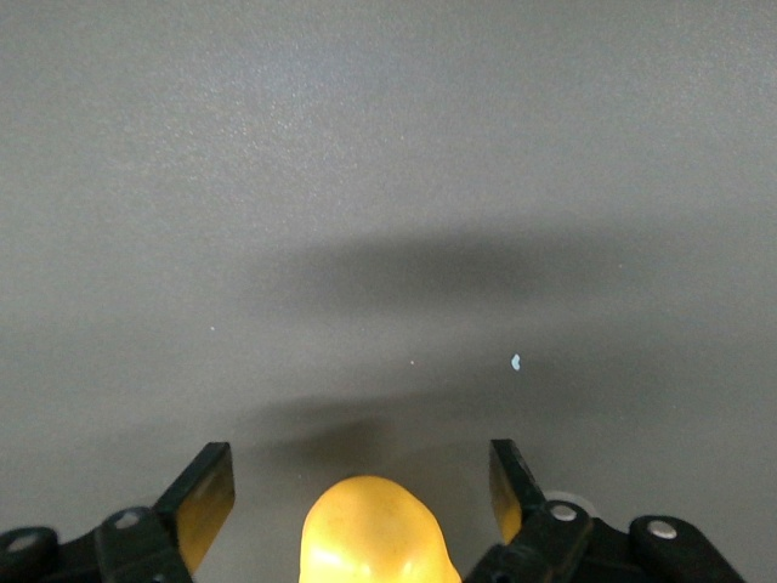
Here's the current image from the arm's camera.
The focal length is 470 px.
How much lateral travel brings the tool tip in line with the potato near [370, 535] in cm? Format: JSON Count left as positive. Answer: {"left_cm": -0.3}
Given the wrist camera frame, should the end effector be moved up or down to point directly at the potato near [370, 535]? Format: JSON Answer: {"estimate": "down"}
